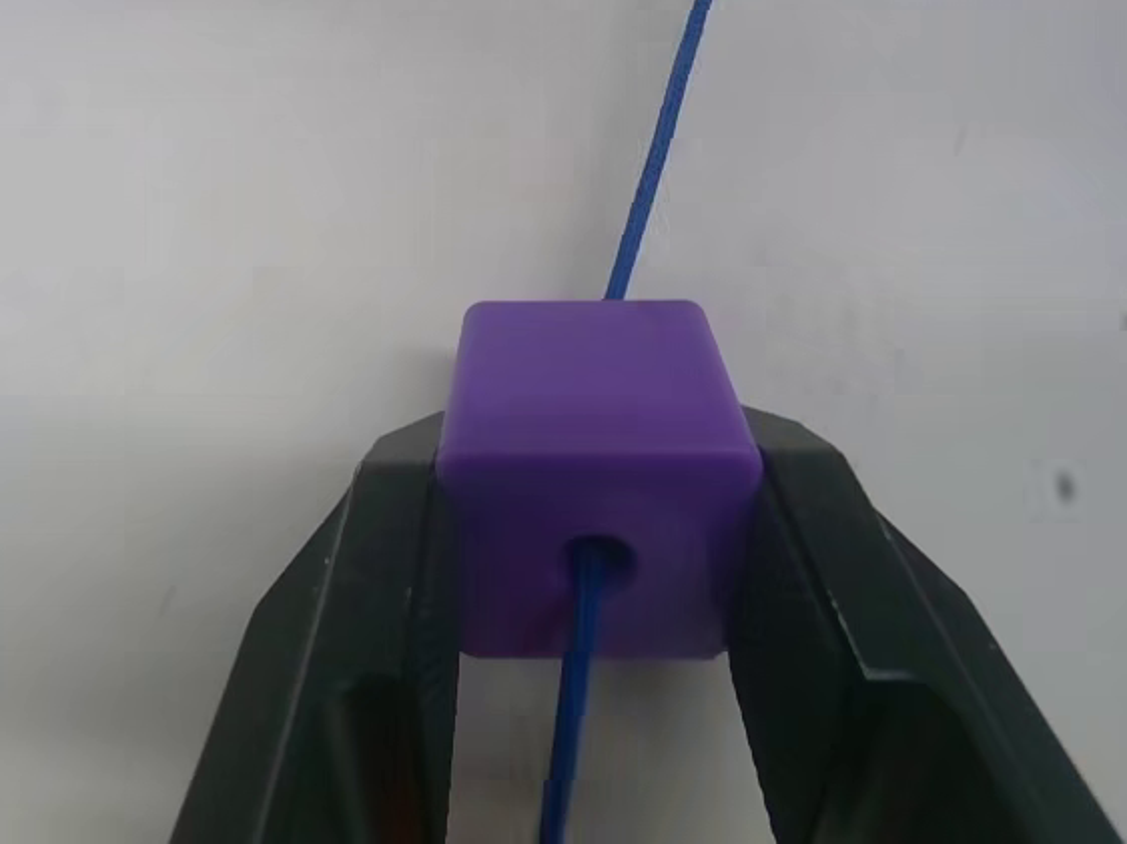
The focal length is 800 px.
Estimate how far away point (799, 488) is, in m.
0.071
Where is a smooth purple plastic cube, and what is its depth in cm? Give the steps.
Position in the image: (598, 474)
Opposite edges: (440, 479), (761, 479)
Span in the image = 761 − 440 = 321 px
True span ≈ 2.9 cm
Depth = focal length × true span / span in the image = 800 × 2.9 / 321 = 7.2 cm
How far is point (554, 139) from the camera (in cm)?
12.7
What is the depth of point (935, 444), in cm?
10.5
